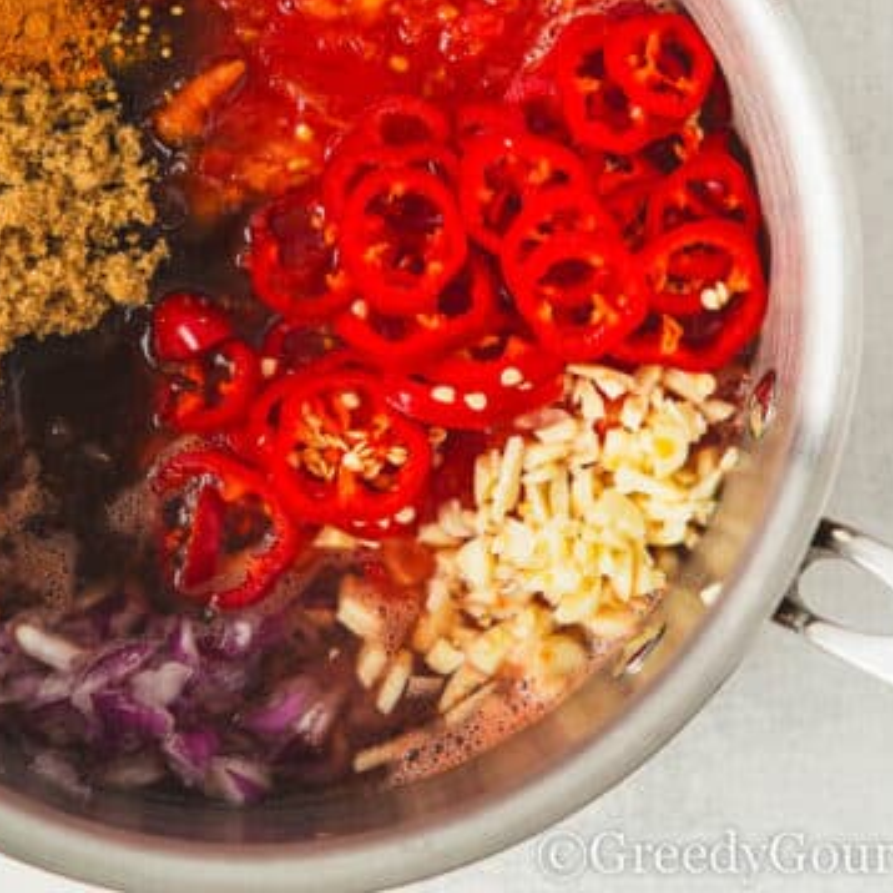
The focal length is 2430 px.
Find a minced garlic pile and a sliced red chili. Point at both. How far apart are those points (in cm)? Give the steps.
Minced garlic pile: pixel (557, 540), depth ≈ 40.4 cm
Sliced red chili: pixel (347, 452), depth ≈ 40.7 cm
Difference across the image ≈ 3.7 cm
Depth difference = 40.7 - 40.4 = 0.3 cm
Total distance = sqrt(difference across the image^2 + depth difference^2) = sqrt(3.7^2 + 0.3^2) = 3.7 cm
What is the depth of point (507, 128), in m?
0.408
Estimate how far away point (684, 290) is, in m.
0.409
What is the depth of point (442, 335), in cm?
40.5
